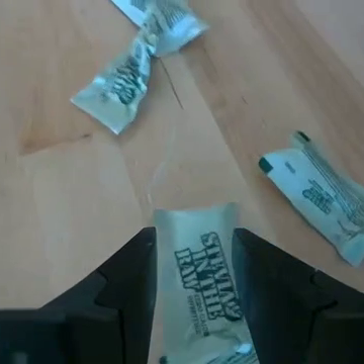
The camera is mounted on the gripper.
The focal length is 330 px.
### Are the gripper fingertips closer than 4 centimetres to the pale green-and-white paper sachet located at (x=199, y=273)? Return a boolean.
true

